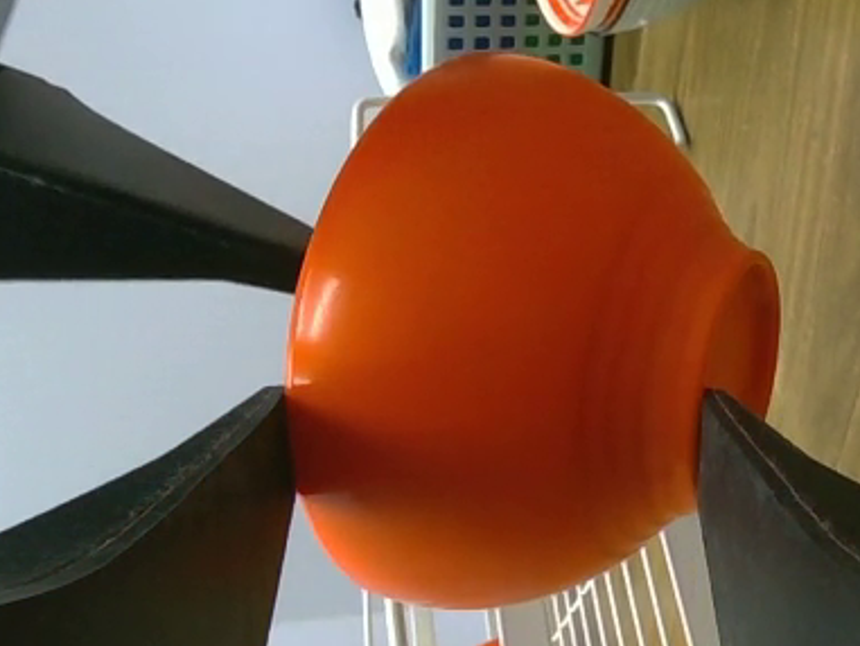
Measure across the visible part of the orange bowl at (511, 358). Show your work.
Real size ≈ 9.3 cm
Edge pixels: (343, 570), (667, 135)
Apparent size = √((667 - 343)² + (570 - 135)²) = 542 px
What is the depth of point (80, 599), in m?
0.076
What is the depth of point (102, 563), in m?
0.080
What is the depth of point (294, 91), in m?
0.681
